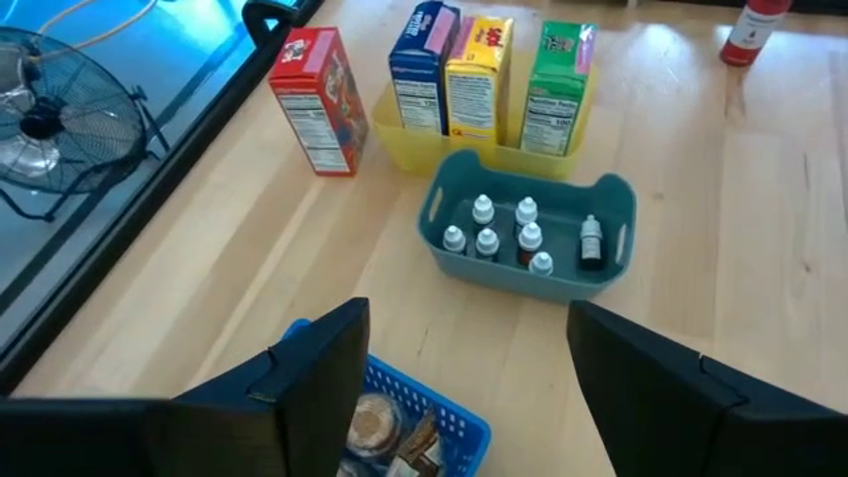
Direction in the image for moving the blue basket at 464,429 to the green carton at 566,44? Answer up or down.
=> up
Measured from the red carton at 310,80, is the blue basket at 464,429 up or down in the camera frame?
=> down
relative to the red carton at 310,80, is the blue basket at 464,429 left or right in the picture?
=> right
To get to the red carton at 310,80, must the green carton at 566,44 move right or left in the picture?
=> left
